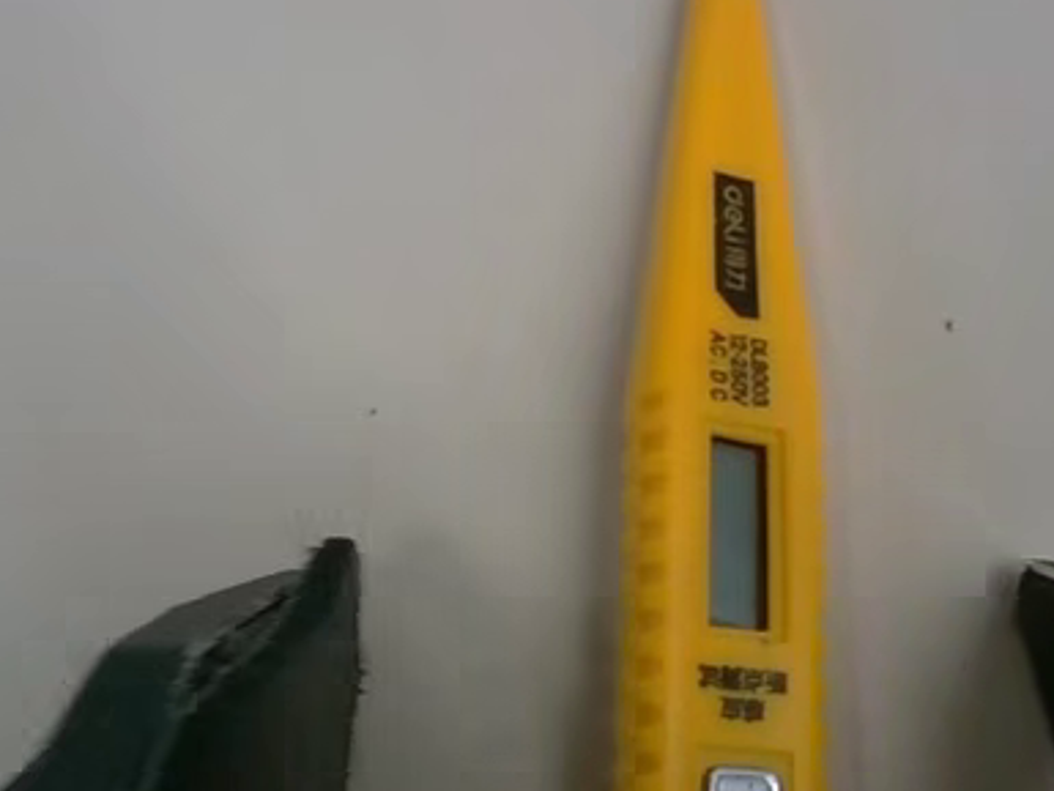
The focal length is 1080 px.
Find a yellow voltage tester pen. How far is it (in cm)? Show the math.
Pixel: (713, 526)
Edges: (625, 498), (819, 498)
Span in the image = 819 − 625 = 194 px
True span ≈ 1.8 cm
Distance from the camera = focal length × true span ÷ span in the image = 1080 × 1.8 ÷ 194 = 10.0 cm
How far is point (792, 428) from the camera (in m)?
0.098
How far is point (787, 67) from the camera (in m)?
0.116
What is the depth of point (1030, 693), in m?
0.102
